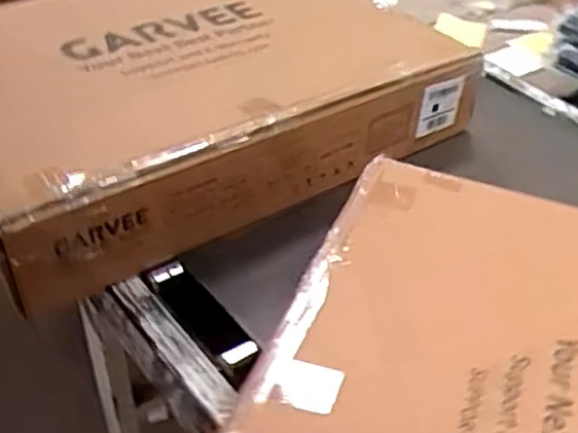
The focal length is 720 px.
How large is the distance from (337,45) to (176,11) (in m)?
0.310

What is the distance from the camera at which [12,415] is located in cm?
176.3

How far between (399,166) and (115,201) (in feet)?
1.291

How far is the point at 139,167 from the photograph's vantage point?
98.5 cm

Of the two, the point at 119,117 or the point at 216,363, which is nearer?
the point at 216,363

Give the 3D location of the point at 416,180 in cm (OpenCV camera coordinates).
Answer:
(17.7, -5.0, 100.8)

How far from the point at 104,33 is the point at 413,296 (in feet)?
2.253

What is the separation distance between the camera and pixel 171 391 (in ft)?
3.194

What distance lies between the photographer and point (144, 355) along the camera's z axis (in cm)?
101.4

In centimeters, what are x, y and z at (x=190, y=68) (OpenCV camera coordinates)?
(-15.9, -24.1, 122.1)

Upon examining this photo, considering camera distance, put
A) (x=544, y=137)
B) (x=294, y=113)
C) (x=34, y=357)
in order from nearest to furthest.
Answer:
1. (x=294, y=113)
2. (x=544, y=137)
3. (x=34, y=357)

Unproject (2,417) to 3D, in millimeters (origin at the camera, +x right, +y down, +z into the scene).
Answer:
(-690, 485, 1759)

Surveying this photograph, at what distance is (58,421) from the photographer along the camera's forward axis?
1.768 metres

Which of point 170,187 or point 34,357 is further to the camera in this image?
point 34,357

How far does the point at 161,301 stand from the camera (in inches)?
41.38

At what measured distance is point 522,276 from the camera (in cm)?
98.5

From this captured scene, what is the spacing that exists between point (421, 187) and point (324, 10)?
1.708 feet

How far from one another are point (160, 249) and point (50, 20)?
1.519ft

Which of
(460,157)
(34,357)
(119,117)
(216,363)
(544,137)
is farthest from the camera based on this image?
(34,357)

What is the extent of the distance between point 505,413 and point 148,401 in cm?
89.7

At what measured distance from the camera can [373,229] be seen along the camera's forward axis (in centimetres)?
97.4

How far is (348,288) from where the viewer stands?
3.275ft

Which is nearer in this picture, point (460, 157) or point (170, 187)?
point (170, 187)
